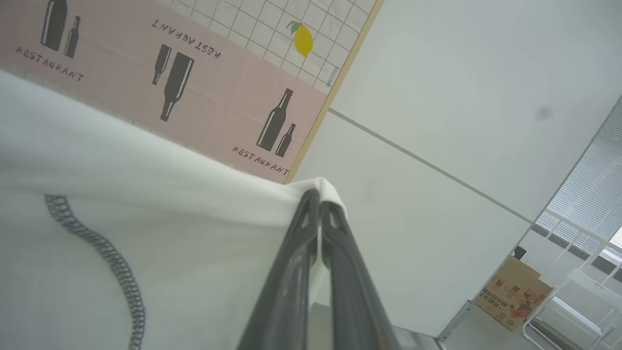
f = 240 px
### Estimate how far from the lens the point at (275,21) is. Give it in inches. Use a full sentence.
Measured from the camera, the point at (275,21) is 24.1 inches away.

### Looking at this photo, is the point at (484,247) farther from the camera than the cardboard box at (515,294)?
no

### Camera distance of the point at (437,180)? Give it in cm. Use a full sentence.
Seen from the camera, the point at (437,180) lies at a depth of 93.6 centimetres.

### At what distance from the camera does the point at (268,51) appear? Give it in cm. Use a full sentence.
Looking through the camera, the point at (268,51) is about 63.1 centimetres away.

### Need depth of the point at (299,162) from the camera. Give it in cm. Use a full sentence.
Looking through the camera, the point at (299,162) is about 74.0 centimetres away.

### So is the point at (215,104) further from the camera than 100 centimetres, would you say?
no

